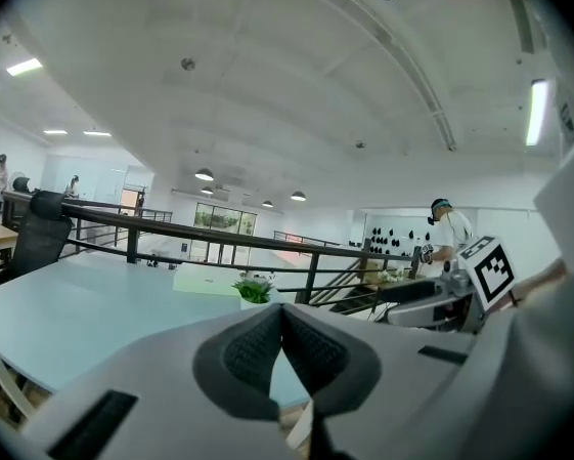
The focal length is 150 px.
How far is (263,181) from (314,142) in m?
3.615

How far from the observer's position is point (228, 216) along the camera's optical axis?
718.6 cm

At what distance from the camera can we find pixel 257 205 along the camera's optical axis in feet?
24.180

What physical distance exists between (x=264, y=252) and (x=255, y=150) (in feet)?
18.321

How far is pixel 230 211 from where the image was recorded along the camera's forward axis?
284.43 inches

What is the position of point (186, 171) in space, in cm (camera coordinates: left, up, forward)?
(438.0, 257.6, 573.5)

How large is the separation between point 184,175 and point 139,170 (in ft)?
7.300

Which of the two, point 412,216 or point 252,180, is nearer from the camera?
point 412,216

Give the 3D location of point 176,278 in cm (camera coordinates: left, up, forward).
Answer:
(46.6, -20.7, 54.8)

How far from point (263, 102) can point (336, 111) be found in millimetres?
1507

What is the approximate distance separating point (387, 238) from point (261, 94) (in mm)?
5679

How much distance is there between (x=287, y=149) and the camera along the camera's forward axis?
14.334ft

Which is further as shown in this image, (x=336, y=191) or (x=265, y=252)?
(x=265, y=252)

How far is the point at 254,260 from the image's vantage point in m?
8.385

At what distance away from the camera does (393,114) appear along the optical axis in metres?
2.190

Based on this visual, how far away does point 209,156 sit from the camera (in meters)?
5.077

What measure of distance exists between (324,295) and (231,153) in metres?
5.239

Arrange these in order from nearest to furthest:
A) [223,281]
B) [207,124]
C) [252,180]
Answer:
[223,281], [207,124], [252,180]

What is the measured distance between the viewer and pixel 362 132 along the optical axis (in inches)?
118.83

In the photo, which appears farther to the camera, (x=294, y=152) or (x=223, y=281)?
(x=294, y=152)

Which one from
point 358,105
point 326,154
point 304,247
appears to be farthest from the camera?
point 326,154

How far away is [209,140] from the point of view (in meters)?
4.136

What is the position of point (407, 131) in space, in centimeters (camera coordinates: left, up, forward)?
(-258.5, 205.8, 247.5)
